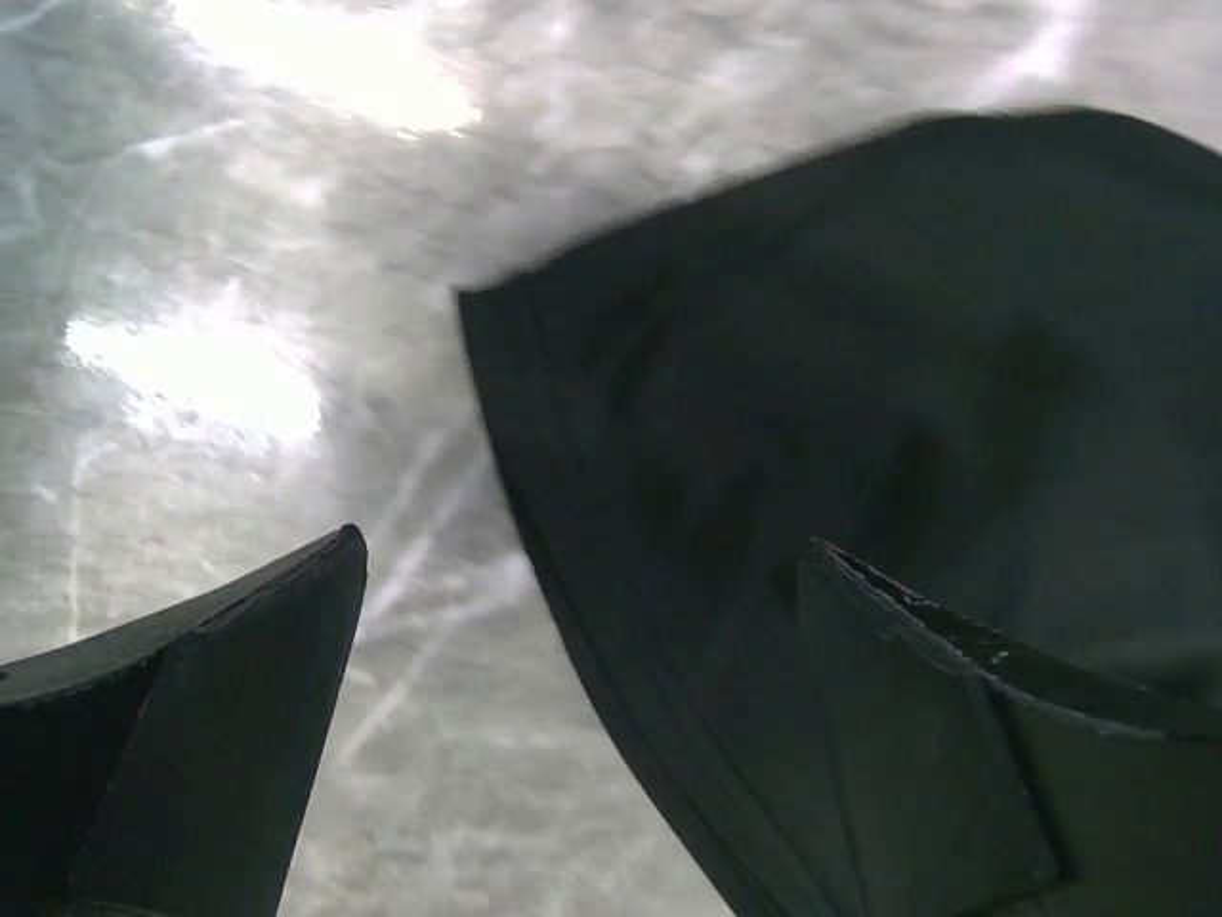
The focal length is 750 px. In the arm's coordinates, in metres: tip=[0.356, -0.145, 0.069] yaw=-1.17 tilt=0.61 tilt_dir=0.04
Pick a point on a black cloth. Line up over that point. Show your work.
Black cloth: at (913, 358)
Going straight down, the gripper lands at: (539, 466)
Error right in the picture ≈ 0.107 m
Error up in the picture ≈ 0.026 m
Picture right, in the arm's axes = (cos(yaw), sin(yaw)) = (cos(-1.17), sin(-1.17)) = (0.390, -0.921)
Picture up, in the arm's axes = (-sin(yaw), cos(yaw)) = (0.921, 0.390)
Move = error right · picture right + error up · picture up = 0.107 · (0.390, -0.921) + 0.026 · (0.921, 0.390) = (0.066, -0.088) m
Goal = tip + move = (0.356, -0.145) + (0.066, -0.088) = (0.422, -0.233) m
Distance to move = √(0.066² + (-0.088)²) = 0.110 m
Already lined up (within 0.02 m)? 0.110 ≥ 0.02, so no
